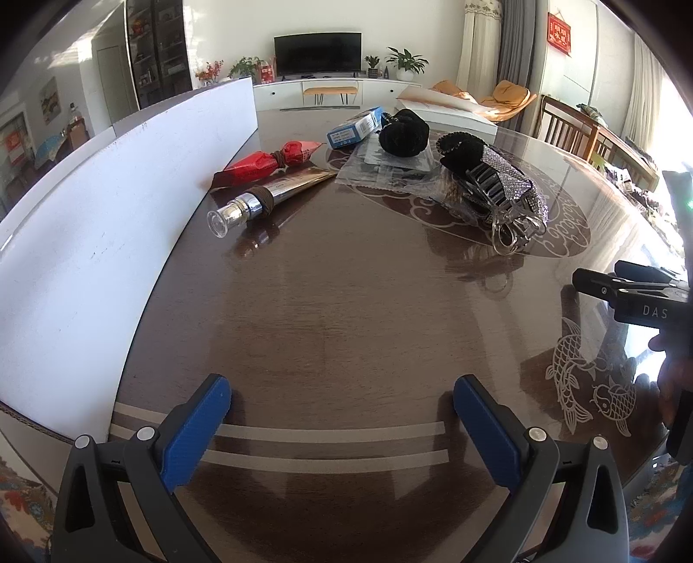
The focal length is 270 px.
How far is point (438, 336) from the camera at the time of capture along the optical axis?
0.438 feet

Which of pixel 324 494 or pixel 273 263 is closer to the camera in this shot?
pixel 324 494

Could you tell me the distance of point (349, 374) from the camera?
122mm

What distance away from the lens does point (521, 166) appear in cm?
30.9

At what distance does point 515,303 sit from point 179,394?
0.20 metres

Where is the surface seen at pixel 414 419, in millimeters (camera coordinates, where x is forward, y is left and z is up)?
(108, -33, -53)

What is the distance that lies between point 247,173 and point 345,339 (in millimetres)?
186

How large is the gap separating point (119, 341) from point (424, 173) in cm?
28.7

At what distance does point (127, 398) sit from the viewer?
0.11 m

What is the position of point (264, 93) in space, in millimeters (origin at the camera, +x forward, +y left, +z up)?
(2049, 766, 2114)

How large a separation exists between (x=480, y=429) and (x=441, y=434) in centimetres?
2.6

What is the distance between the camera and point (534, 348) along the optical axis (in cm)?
12.6

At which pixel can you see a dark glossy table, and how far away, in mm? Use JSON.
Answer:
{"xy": [346, 312], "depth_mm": 144}

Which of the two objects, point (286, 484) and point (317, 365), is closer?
point (286, 484)

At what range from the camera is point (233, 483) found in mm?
88

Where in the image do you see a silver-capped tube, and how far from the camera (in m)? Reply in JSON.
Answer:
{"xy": [289, 187], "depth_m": 0.200}

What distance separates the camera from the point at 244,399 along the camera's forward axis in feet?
0.37

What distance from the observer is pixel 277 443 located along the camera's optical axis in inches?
3.99

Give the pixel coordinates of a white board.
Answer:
(108,225)

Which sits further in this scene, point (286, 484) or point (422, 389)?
point (422, 389)
